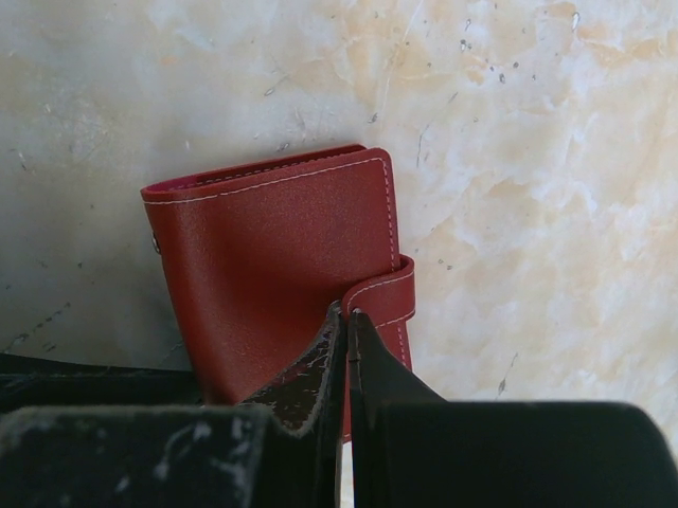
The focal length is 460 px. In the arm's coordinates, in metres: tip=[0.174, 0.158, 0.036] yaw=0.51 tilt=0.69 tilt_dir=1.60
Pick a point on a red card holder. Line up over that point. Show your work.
Red card holder: pixel (277, 228)
Where the gripper would land: (326, 294)
Error right in the image ≈ -0.022 m
Error up in the image ≈ 0.031 m
Image right, in the arm's axes = (cos(yaw), sin(yaw)) = (cos(0.51), sin(0.51)) = (0.873, 0.488)
Image up, in the arm's axes = (-sin(yaw), cos(yaw)) = (-0.488, 0.873)
Move = error right × image right + error up × image up = -0.022 × (0.873, 0.488) + 0.031 × (-0.488, 0.873) = (-0.034, 0.016) m
New position = tip + move = (0.174, 0.158) + (-0.034, 0.016) = (0.140, 0.174) m
Distance to move = √((-0.034)² + 0.016²) = 0.038 m
Lined up before moving (within 0.02 m)? 0.038 ≥ 0.02, so no
